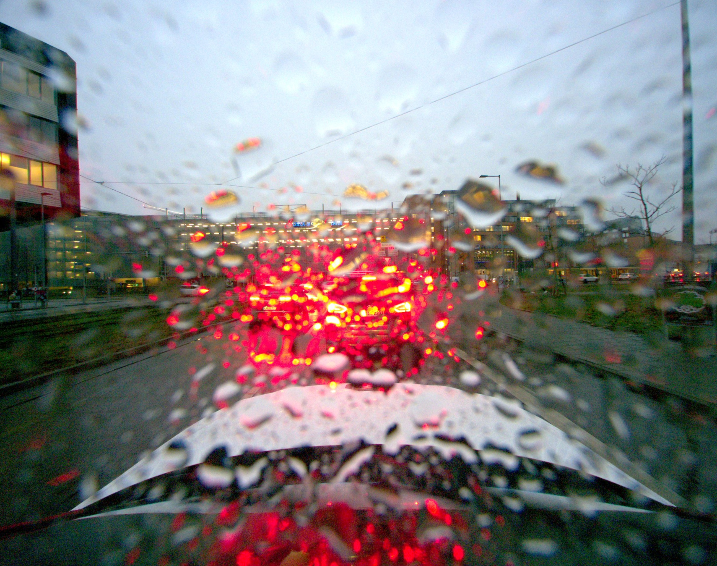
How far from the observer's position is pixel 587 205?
14184 millimetres

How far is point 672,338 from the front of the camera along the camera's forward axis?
5.62m

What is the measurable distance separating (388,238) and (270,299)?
62.4ft

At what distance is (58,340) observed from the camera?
23.5ft

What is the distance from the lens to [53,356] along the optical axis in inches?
212

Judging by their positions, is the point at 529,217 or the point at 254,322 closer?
the point at 254,322

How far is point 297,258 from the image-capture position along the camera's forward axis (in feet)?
87.2

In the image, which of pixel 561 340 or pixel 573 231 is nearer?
pixel 561 340

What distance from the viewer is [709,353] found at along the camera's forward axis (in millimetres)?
4793

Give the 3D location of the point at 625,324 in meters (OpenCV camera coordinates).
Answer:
(7.00, 1.13, 7.16)

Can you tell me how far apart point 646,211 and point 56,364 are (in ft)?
52.0

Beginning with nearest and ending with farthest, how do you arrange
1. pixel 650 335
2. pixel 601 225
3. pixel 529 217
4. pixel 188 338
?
pixel 650 335, pixel 188 338, pixel 601 225, pixel 529 217

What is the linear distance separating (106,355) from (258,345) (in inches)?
193

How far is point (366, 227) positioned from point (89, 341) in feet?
75.4

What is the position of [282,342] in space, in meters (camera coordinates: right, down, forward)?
(-3.12, 2.31, 10.27)

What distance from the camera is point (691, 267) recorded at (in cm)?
537

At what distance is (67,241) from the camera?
7978cm

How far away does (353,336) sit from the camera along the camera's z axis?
513cm

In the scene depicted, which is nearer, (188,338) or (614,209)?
(188,338)

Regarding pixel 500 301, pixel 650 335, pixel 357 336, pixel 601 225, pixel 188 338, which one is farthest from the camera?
pixel 500 301

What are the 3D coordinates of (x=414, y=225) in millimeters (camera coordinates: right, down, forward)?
(5136, -5537, 27168)

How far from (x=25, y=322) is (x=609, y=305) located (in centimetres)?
2499

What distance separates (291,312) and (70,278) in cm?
10939
